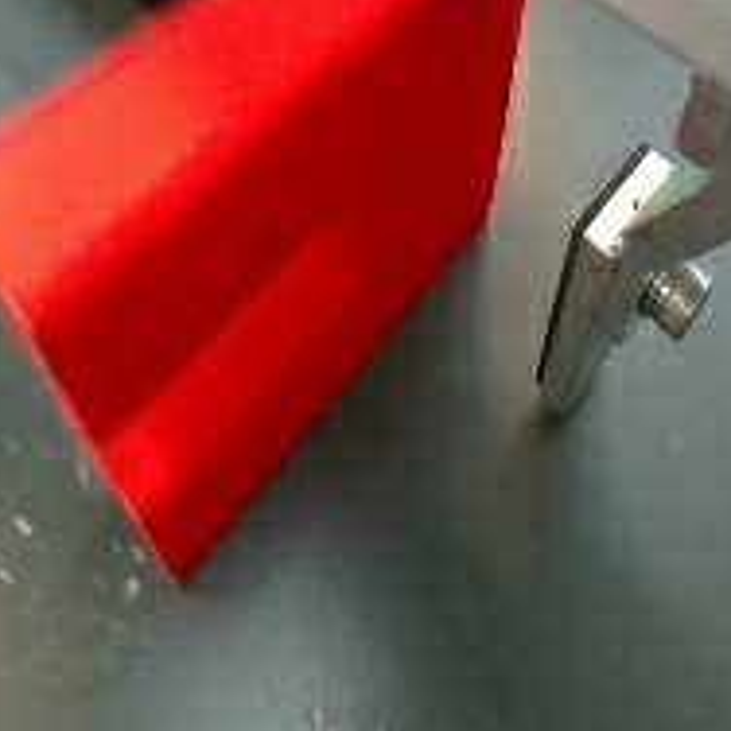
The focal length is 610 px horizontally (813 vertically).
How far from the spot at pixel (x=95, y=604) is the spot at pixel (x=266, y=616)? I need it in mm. Approx. 32 millimetres.
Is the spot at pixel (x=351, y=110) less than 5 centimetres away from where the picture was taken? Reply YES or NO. NO.
